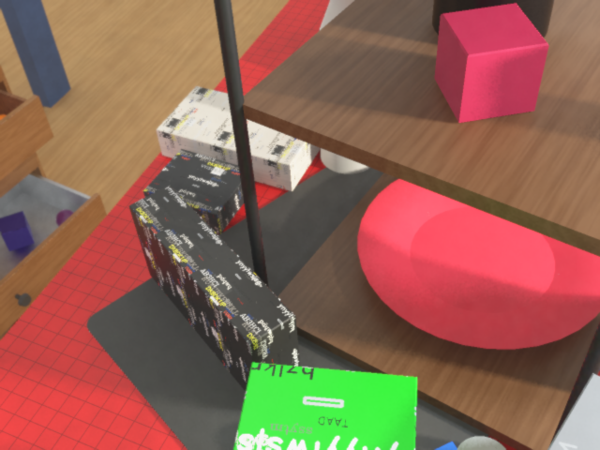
Taking depth into account, the box at (202, 187) and the spot at (413, 240) are 209 mm apart.
Taking depth into account, the spot at (425, 351) and the plate at (473, 272) are 92 mm apart.
Taking depth into account, the spot at (590, 442) and the cube at (489, 62) are 205 mm apart.
Taking depth into account, the spot at (404, 234) and the spot at (583, 427) are 336 mm apart.
Taking depth into account, the spot at (243, 187) and the spot at (451, 363) are 216 mm apart.
